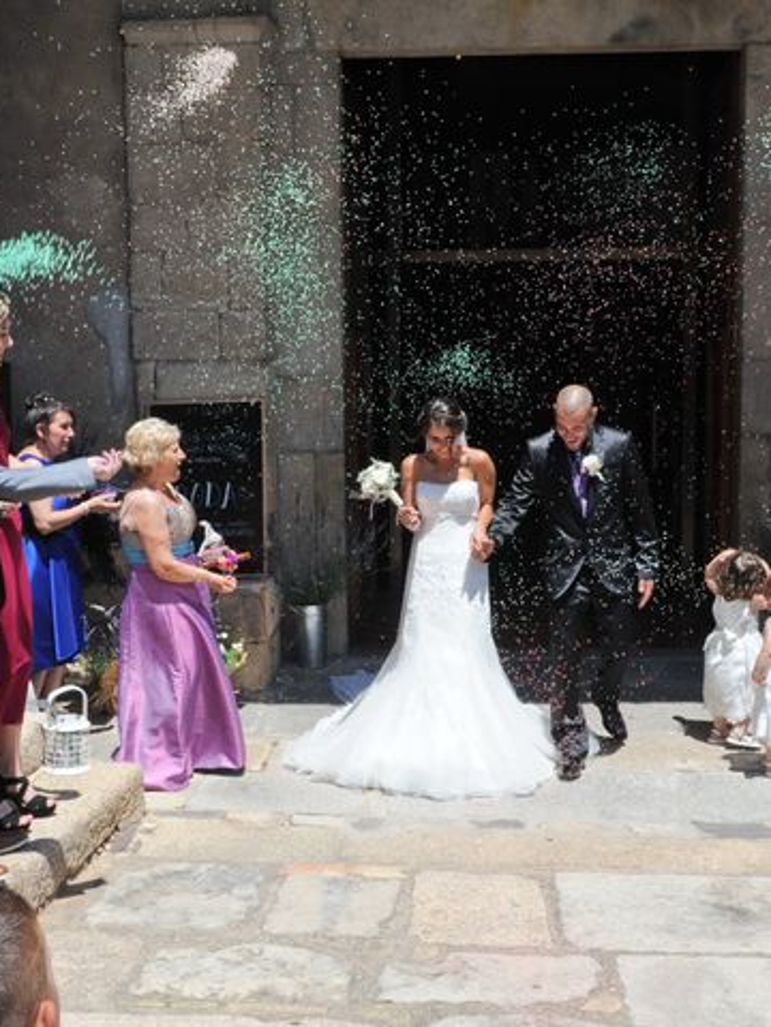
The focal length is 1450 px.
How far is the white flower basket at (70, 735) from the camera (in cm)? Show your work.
Endpoints: (67, 684), (67, 775)
Physical size ≈ 37.0 cm
Size in pixels = 775 − 684 = 91 px
Distance from the camera = focal length × physical size ÷ size in pixels = 1450 × 37.0 ÷ 91 = 589.6 cm
